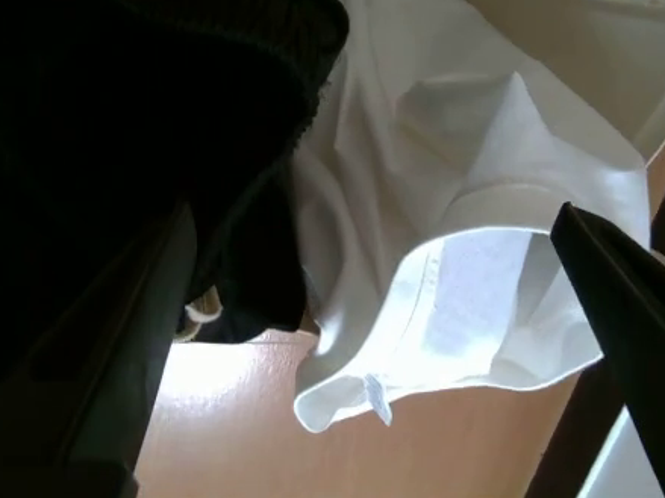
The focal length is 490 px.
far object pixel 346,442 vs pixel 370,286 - Pixel 346,442.
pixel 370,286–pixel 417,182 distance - 2.4 inches.
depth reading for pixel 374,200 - 11.0 inches.
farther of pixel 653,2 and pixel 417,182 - Pixel 653,2.
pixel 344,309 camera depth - 9.9 inches.
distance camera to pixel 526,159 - 9.1 inches.
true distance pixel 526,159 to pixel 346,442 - 25.6 inches.
